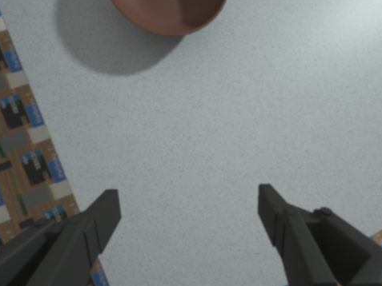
Camera-to-spot at pixel x=210, y=53 range? -> Roughly 0.265 metres from the viewpoint.
Camera-to-spot at pixel x=247, y=206 range? -> Roughly 0.275 metres from the viewpoint.
Camera-to-spot at pixel x=90, y=282 range? -> Roughly 0.868 metres from the viewpoint.
Camera-to-spot at pixel x=306, y=3 range? -> Roughly 0.273 metres from the viewpoint.
